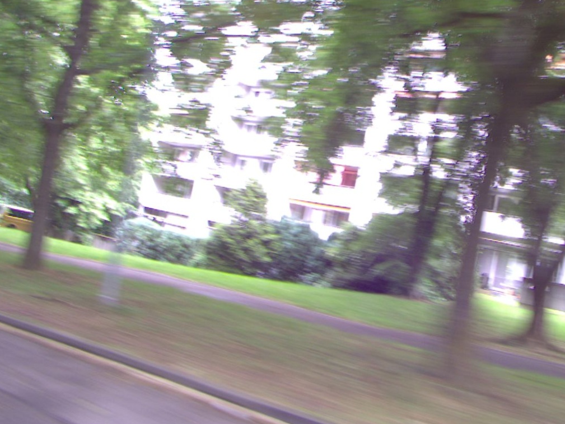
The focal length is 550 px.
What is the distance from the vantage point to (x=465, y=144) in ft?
58.2

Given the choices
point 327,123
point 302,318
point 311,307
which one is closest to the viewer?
point 302,318

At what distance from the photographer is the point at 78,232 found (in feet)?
124

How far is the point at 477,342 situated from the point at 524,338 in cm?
722

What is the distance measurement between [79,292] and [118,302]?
35.2 inches

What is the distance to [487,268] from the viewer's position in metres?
6.05

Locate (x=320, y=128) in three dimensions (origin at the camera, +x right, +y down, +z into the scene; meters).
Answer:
(1.27, -2.65, 18.41)

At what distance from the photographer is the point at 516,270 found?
31.4 metres

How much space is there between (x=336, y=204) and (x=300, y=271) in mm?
10208

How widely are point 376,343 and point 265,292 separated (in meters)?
7.18

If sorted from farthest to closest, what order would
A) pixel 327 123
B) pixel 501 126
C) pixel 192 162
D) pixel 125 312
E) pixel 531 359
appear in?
1. pixel 192 162
2. pixel 327 123
3. pixel 531 359
4. pixel 125 312
5. pixel 501 126

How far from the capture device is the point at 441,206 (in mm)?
20521

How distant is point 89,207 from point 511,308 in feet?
90.6

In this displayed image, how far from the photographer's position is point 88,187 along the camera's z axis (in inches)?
1463

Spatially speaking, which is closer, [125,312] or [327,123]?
[125,312]

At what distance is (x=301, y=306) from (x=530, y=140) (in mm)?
7178

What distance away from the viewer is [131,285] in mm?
13214

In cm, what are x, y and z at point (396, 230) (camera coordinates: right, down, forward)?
(431, 66, 2050)

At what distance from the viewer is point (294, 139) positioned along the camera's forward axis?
54.3 ft

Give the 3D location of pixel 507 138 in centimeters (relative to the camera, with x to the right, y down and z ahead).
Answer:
(253, -81, 600)

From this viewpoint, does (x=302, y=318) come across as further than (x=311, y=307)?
No

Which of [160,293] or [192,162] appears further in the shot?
[192,162]

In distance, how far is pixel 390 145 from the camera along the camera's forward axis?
65.3 feet
